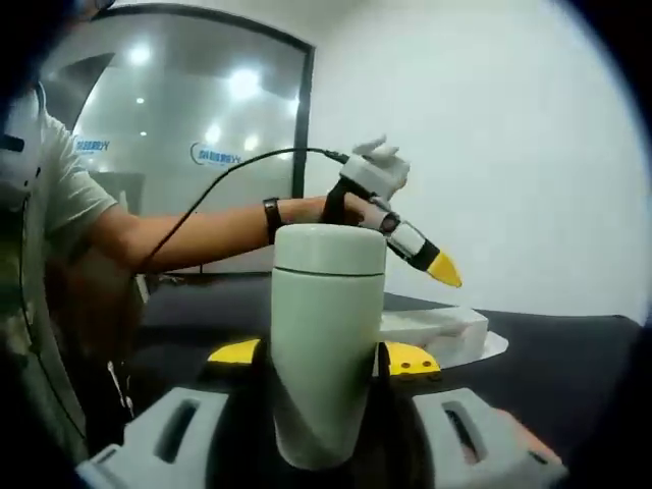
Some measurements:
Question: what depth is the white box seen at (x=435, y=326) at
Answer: 8.6 inches.

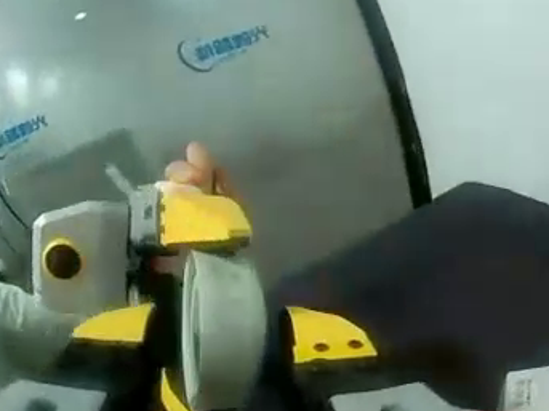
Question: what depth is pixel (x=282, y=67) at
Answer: 32.6 inches.

